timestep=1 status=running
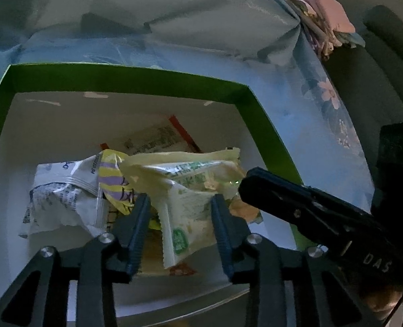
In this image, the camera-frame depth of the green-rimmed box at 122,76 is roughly 17.0 cm.
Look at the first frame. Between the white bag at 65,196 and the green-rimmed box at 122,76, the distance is 12.2 cm.
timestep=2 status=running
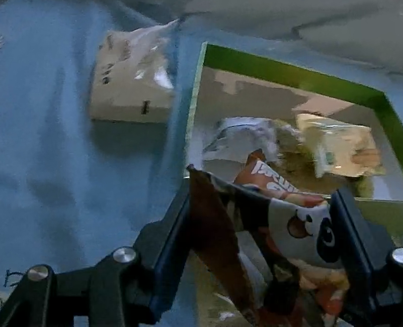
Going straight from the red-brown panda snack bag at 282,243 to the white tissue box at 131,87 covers 24.6 cm.
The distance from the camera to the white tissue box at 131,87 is 30.3 cm.
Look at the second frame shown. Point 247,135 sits 30.2 cm from the camera.
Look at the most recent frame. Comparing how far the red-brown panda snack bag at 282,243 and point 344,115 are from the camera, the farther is point 344,115.
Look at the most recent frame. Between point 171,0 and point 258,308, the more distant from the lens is point 171,0.
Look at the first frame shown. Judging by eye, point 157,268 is 12.8 cm from the camera.
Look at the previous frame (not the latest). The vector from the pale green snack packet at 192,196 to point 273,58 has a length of 53.1 cm.
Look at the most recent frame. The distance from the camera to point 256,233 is 10.7 cm.
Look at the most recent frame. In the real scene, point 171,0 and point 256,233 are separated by 52.1 cm, point to point.
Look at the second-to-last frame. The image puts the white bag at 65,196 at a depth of 10.7 cm.
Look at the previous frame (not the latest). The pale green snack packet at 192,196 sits 11.9 cm from the camera.
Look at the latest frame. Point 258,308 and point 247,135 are 21.9 cm apart.
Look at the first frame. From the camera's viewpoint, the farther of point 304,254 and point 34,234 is point 34,234.
